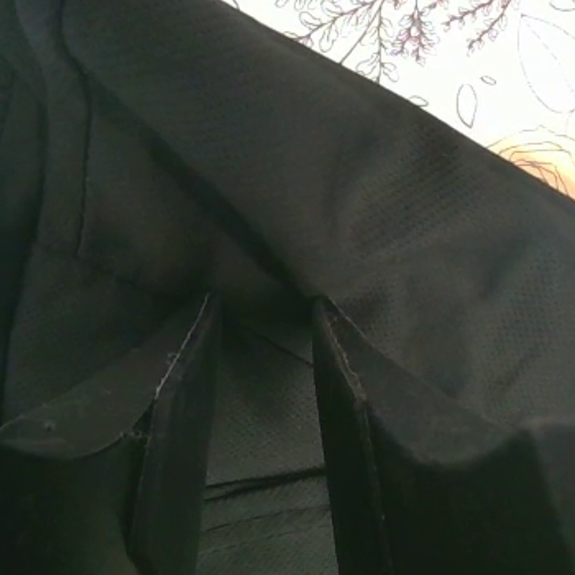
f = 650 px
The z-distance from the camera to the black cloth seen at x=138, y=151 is 13.5 cm.
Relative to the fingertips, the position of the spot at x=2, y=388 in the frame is lower.
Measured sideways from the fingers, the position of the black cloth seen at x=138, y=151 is 2.5 cm left.
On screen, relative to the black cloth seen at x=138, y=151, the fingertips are lower.
